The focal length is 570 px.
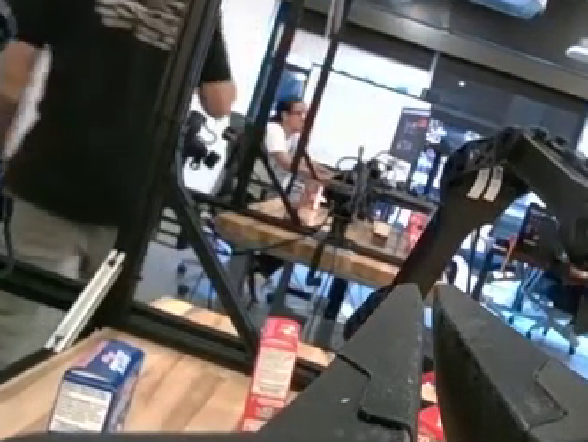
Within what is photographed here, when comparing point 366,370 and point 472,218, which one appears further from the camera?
point 472,218

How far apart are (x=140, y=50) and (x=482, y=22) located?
3964 millimetres

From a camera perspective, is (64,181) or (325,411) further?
(64,181)

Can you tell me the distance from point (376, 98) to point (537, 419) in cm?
445.7

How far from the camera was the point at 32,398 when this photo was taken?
627mm

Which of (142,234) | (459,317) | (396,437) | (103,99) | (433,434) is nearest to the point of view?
(396,437)

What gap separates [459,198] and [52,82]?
91.0cm

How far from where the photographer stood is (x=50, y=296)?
2.810 ft

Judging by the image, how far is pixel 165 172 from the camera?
82.8 cm

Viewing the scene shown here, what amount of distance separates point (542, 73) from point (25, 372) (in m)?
4.60

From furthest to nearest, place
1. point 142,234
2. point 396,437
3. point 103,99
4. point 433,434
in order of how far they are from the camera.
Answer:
point 103,99
point 142,234
point 433,434
point 396,437

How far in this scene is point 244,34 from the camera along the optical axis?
12.547 ft

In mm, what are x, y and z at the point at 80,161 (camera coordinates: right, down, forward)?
(-412, -116, 1208)

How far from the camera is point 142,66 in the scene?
1.21 metres

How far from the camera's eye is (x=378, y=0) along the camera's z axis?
462.2 cm

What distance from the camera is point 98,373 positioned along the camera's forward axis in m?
0.45

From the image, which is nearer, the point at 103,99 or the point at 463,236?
the point at 463,236

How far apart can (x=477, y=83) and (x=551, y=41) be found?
26.93 inches

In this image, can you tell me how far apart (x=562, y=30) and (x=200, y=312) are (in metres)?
4.44

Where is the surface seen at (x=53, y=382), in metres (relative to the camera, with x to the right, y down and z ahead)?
(-0.254, 0.174, 0.666)

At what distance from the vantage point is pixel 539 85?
445.6 cm

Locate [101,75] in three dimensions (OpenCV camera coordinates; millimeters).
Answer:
(-371, -287, 1201)

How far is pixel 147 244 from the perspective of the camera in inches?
33.36
